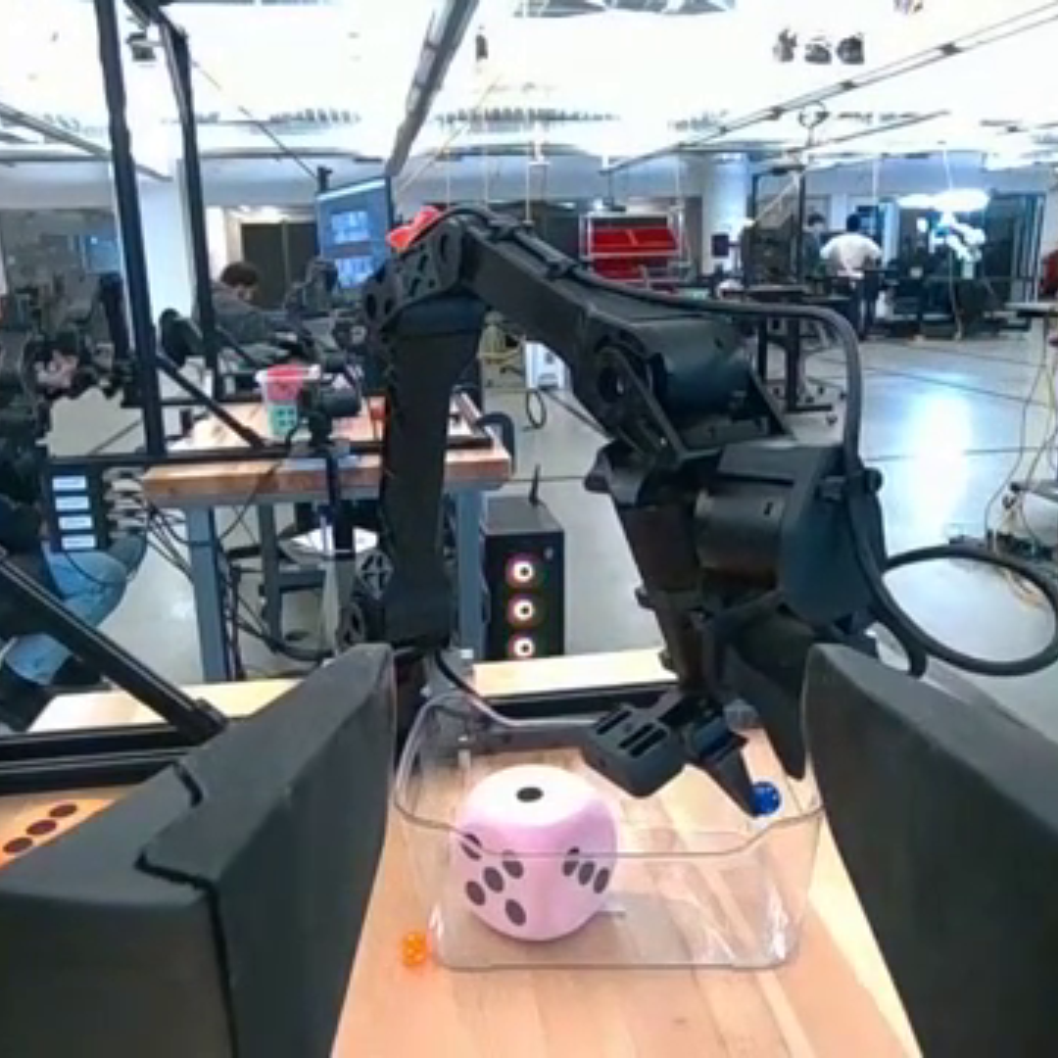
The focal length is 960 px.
> Tell me the width of the pink die near (536, 833) in the real world. [centimeters]
9.7 cm
